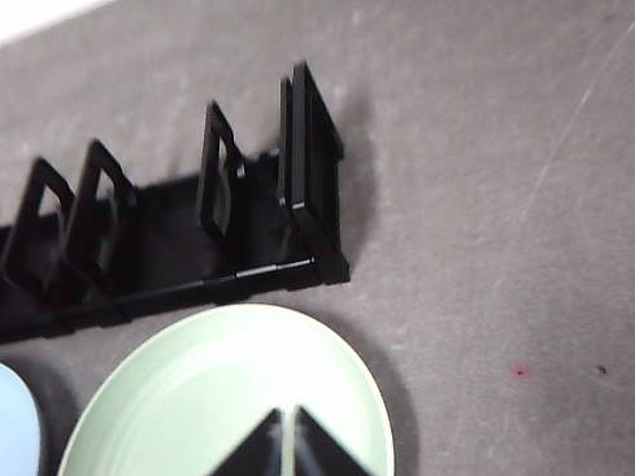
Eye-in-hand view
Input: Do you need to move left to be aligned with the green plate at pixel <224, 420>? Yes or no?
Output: Yes.
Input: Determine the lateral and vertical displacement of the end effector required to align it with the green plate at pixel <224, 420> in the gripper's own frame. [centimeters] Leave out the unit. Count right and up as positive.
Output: -4.0, -12.1
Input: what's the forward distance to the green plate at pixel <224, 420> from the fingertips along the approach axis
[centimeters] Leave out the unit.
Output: 19.4
